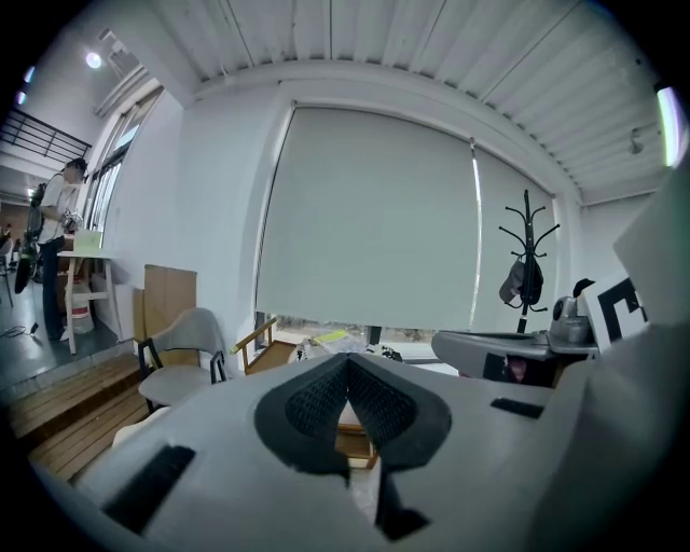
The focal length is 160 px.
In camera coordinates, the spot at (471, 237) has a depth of 113 cm.
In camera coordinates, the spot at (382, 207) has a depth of 109 cm.
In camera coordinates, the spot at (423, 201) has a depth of 111 cm.
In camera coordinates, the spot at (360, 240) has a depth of 109 cm.
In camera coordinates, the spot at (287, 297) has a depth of 109 cm.
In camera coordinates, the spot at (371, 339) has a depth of 117 cm.
